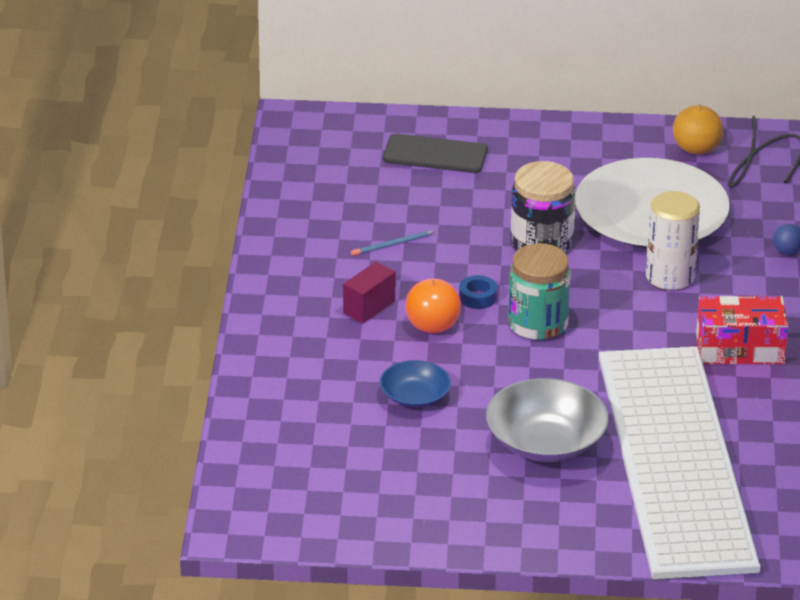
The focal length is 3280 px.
measured distance the phone at (435, 153) to the box at (742, 329) ... 0.62m
pixel (97, 578) observed depth ... 5.34m
the block at (369, 292) camera depth ... 4.31m
depth reading for pixel (36, 283) ... 5.99m
direct distance pixel (36, 283)–the bowl at (415, 383) ... 1.90m
range pixel (94, 215) to the block at (369, 292) ... 1.93m
camera depth of pixel (94, 215) ... 6.16m
